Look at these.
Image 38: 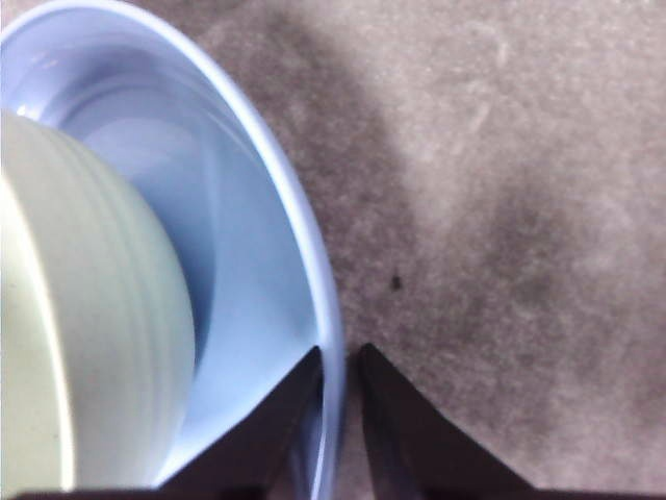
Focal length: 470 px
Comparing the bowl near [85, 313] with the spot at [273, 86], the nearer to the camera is the bowl near [85, 313].
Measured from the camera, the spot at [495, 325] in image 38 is 10.6 centimetres away.
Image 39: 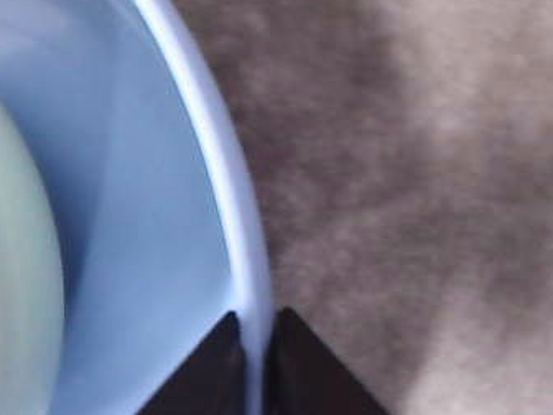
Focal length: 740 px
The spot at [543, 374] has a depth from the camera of 12.5 centimetres.
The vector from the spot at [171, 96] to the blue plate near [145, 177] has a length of 1.9 centimetres.
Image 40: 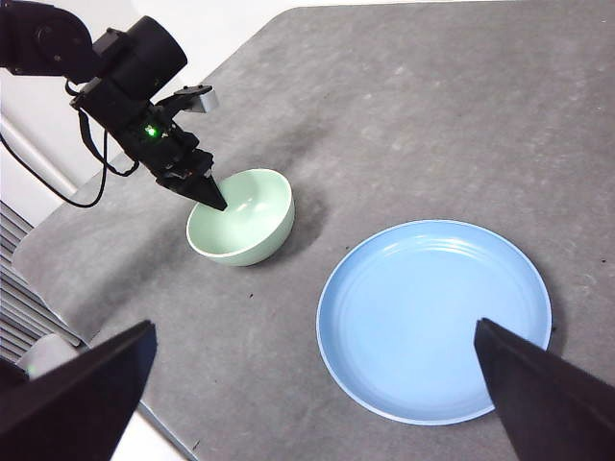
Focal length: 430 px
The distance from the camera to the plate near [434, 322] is 39.4 centimetres.
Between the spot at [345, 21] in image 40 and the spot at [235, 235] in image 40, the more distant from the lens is the spot at [345, 21] in image 40.
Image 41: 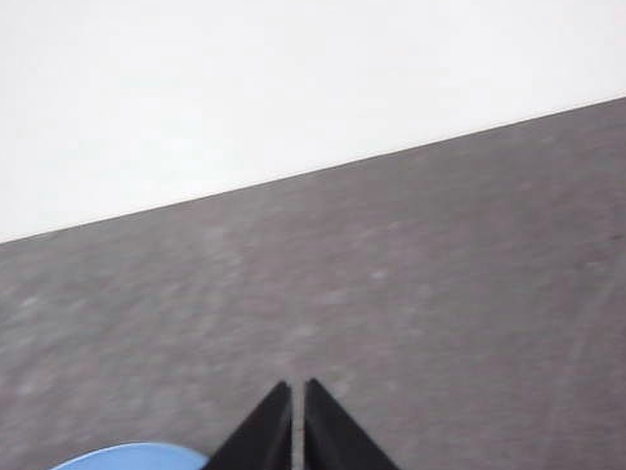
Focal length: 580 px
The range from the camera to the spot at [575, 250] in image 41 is 46.5 centimetres.
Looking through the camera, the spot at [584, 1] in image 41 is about 63.9 centimetres away.
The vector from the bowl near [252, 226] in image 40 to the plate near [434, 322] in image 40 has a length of 26.8 centimetres.
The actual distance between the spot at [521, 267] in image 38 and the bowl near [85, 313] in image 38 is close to 9.2 centimetres.
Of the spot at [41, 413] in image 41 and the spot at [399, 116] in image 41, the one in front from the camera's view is the spot at [41, 413] in image 41.
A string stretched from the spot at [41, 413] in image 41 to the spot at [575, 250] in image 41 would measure 44.8 centimetres.
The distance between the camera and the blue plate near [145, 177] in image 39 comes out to 14.9 centimetres.
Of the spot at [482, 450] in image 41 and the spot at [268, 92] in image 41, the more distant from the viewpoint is the spot at [268, 92] in image 41.
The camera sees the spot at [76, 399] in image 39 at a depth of 16.3 centimetres.
